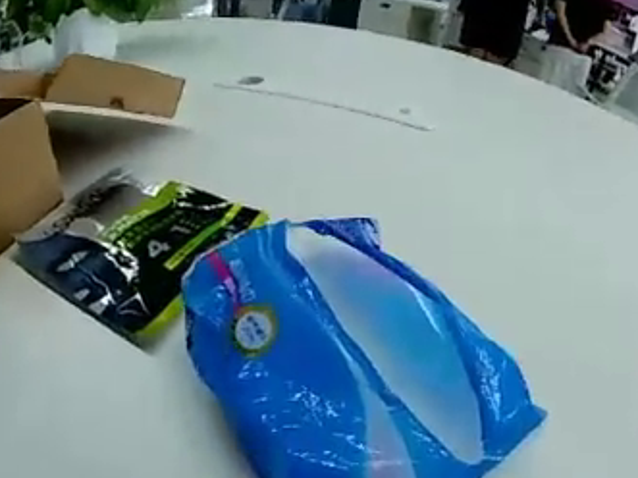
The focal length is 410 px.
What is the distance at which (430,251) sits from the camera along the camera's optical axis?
255mm

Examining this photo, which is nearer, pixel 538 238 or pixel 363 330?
pixel 363 330

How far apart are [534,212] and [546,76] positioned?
100.33 inches

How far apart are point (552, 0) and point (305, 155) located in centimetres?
269.3

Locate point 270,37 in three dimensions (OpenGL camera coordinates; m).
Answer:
(-0.117, 0.450, -0.825)

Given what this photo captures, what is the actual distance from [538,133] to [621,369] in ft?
1.286

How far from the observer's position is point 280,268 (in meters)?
0.146

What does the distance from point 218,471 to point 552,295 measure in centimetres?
22.0

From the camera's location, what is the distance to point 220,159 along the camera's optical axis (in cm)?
34.0

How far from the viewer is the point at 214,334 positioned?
0.143 m

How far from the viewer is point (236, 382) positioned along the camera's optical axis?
0.431 feet

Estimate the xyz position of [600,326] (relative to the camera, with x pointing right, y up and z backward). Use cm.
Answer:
(17.8, -5.0, -21.0)

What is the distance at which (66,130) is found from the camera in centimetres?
41.2

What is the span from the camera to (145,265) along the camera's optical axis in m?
0.227

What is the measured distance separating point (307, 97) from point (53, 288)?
14.21 inches

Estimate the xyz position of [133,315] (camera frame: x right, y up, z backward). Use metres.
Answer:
(-0.098, -0.036, -0.197)

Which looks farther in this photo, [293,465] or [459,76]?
[459,76]

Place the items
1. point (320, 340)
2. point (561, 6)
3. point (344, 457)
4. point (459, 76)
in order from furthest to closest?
point (561, 6) → point (459, 76) → point (320, 340) → point (344, 457)

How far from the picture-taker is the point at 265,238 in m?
0.156

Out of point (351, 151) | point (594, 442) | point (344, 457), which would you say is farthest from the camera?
point (351, 151)

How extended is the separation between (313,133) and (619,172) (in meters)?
0.407

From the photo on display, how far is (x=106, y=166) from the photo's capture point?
33.2cm
